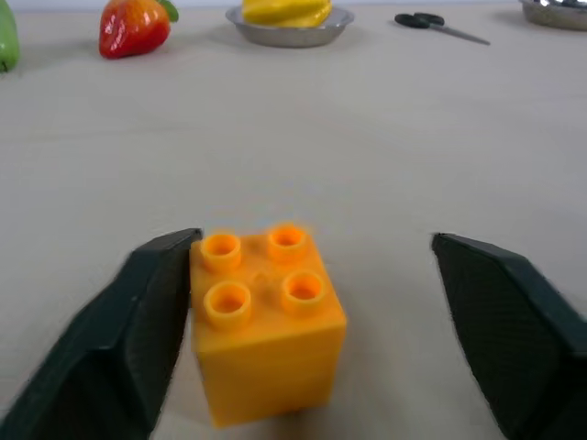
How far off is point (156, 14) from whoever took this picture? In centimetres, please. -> approximately 33cm
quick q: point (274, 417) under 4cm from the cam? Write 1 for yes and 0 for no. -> 0
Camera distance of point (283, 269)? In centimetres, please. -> approximately 9cm
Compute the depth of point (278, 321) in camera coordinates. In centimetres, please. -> approximately 8cm
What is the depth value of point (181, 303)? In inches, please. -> approximately 3in
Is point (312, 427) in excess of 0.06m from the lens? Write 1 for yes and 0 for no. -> 1
